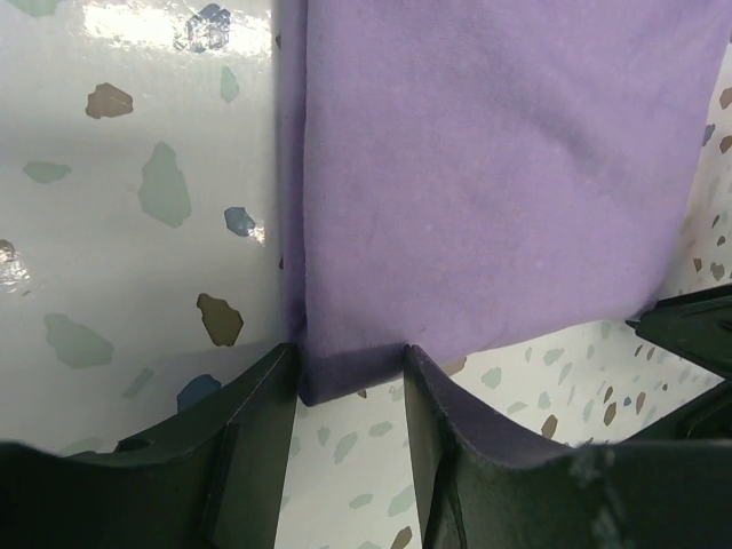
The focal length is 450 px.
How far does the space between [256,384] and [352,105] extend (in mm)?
81

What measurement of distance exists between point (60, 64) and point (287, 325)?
9.1 cm

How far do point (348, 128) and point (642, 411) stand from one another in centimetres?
32.8

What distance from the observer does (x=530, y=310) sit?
0.19 meters

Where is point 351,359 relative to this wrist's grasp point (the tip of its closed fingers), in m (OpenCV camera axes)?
(0.001, 0.003, 0.002)

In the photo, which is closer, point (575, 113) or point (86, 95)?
point (86, 95)

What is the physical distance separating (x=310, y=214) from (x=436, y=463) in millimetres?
83

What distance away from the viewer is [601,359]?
0.902 ft

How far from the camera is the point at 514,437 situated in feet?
0.24

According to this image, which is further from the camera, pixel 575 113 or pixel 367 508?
pixel 367 508

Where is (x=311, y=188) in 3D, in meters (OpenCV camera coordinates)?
(-0.018, -0.027, 0.131)

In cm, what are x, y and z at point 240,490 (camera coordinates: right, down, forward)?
(-2.4, 3.8, 7.9)

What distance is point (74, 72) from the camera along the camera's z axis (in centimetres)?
9.9

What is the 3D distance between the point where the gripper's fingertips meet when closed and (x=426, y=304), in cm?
3.3

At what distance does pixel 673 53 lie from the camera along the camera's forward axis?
193 mm

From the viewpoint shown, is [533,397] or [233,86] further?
[533,397]

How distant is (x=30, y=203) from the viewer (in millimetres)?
102

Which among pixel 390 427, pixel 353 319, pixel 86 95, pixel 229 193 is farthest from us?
pixel 390 427

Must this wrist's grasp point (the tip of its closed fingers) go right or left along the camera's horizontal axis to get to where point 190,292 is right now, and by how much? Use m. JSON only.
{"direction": "left", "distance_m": 0.044}

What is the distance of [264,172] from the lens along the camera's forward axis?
0.13 metres

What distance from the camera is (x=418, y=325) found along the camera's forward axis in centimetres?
16.0

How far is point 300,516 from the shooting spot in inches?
7.00

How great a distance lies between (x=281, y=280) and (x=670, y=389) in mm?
353

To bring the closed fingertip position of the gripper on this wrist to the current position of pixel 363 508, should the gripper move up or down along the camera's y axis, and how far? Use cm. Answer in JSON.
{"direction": "down", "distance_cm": 7.8}

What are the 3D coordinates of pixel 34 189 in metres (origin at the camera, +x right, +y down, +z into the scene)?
(-0.078, -0.020, 0.102)

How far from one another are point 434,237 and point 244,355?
7.4 cm

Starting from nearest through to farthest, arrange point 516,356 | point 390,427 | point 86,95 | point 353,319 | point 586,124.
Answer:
point 86,95 < point 353,319 < point 586,124 < point 390,427 < point 516,356
